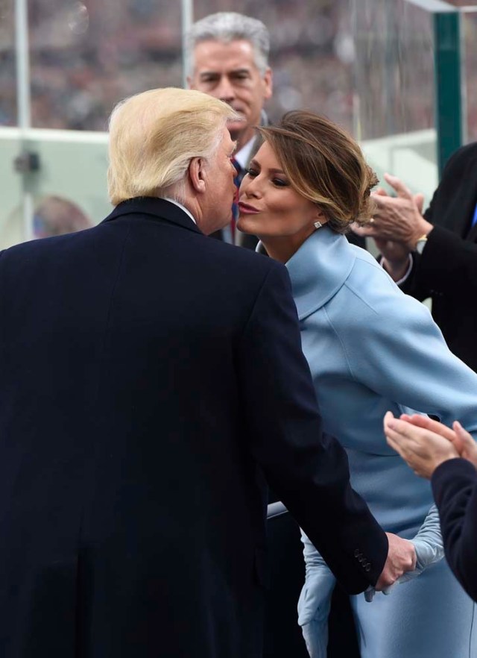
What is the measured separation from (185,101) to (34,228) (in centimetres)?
660

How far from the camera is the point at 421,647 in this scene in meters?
4.93

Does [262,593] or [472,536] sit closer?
[472,536]

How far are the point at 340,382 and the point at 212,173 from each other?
58 centimetres

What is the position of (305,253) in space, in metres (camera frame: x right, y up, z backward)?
(0.14, 0.15, -4.86)

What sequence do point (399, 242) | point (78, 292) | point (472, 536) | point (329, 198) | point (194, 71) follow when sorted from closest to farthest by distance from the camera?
point (472, 536)
point (78, 292)
point (329, 198)
point (399, 242)
point (194, 71)

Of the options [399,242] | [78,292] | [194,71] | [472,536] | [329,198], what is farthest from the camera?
[194,71]

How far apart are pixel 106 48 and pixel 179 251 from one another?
30.7 feet

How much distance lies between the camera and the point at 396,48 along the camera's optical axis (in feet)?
29.8

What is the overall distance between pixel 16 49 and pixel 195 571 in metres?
7.39

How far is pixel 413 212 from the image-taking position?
21.1ft

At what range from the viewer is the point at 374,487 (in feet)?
16.2

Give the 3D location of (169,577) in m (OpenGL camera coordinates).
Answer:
(-0.12, -0.42, -4.08)

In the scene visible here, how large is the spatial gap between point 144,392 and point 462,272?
2.48 metres

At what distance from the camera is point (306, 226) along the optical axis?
495 centimetres

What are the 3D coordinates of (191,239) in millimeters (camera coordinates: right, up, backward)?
(-82, 156, -4223)

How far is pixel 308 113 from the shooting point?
5066 millimetres

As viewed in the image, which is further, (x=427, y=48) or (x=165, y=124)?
(x=427, y=48)

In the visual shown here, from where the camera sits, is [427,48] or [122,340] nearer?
[122,340]

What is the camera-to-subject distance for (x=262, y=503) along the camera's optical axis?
439cm

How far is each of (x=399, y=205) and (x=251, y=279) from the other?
2322mm

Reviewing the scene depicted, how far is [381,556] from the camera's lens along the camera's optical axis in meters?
4.50

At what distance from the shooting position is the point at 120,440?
4.04 m
